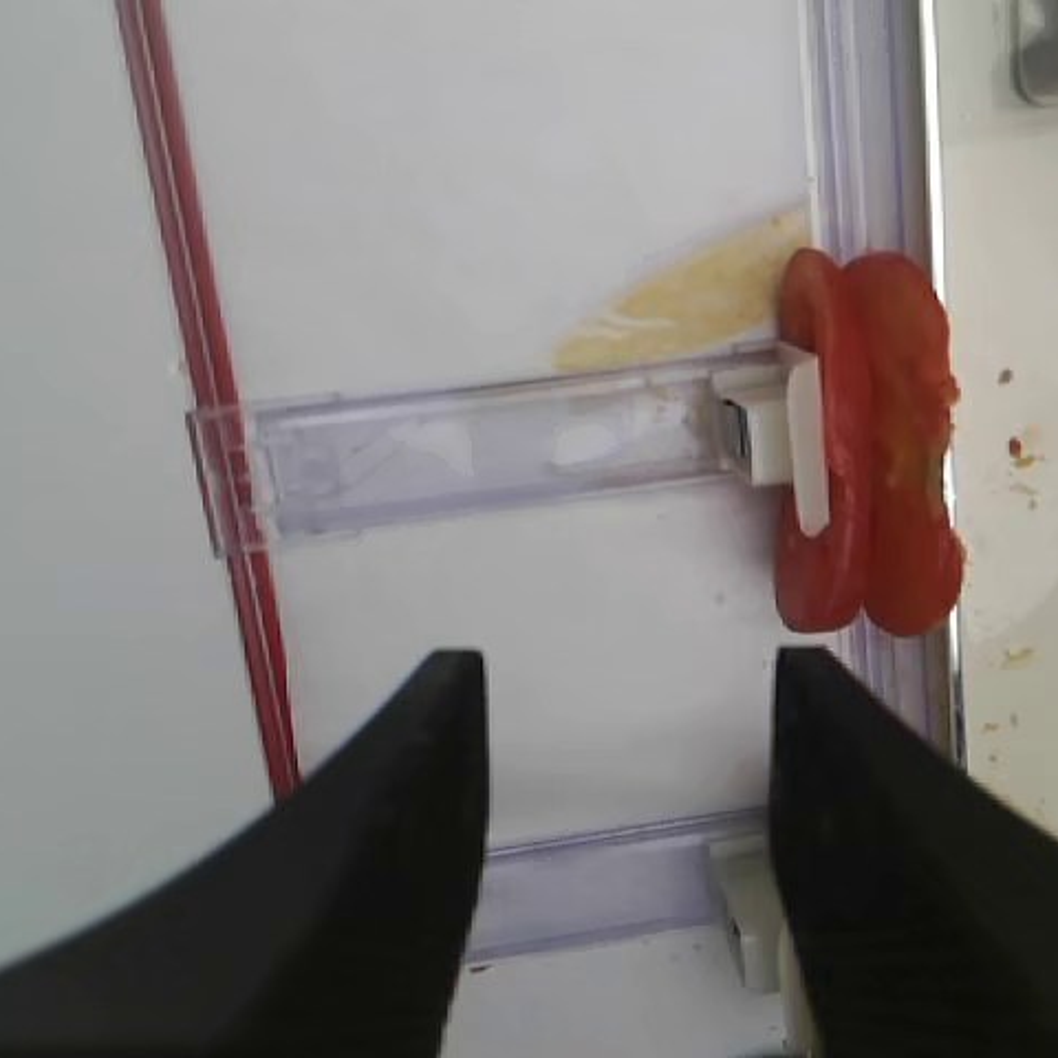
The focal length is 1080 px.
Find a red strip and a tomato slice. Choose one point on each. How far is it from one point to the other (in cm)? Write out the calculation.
Red strip: pixel (256, 594), depth ≈ 29.2 cm
Tomato slice: pixel (902, 325), depth ≈ 24.1 cm
Offset in the image plane ≈ 17.4 cm
Depth offset = 29.2 - 24.1 = 5.1 cm
Straight-line distance = sqrt(offset in the image plane^2 + depth offset^2) = sqrt(17.4^2 + 5.1^2) = 18.1 cm
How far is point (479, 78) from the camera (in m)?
0.268
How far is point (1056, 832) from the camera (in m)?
0.329
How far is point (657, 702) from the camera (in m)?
0.309
